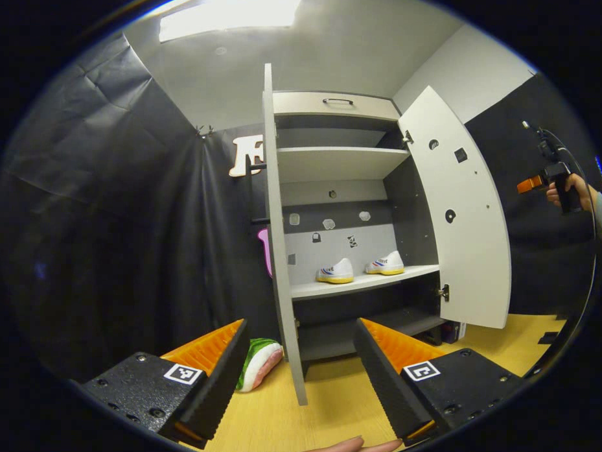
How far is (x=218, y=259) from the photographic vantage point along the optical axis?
0.939 meters

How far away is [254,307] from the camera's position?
0.908 m

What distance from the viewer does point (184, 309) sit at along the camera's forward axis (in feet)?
2.348

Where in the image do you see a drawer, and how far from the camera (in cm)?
[332, 106], 63.0 cm

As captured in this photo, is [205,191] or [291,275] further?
[205,191]

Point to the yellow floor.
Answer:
(332,403)

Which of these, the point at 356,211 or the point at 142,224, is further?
the point at 356,211

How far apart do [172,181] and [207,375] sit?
91.1 cm

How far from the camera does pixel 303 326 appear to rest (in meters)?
0.664

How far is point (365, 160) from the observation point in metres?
0.675

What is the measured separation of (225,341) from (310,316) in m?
0.656

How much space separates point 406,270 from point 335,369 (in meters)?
0.428

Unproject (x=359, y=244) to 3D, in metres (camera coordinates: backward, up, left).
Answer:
(-0.789, -0.081, -0.233)

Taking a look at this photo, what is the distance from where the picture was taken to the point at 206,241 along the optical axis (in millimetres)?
950

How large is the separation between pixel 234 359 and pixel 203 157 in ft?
3.913

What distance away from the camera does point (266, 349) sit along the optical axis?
50.3 centimetres

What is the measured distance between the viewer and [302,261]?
0.757 metres

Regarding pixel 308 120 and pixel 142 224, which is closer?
pixel 142 224

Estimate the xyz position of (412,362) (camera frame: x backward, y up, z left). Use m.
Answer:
(-0.076, -0.083, -0.061)
